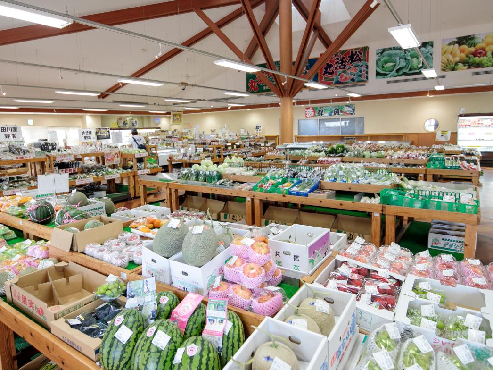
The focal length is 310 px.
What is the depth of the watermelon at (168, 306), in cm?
154.3
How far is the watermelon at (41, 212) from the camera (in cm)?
322.7
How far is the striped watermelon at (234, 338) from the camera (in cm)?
127.8
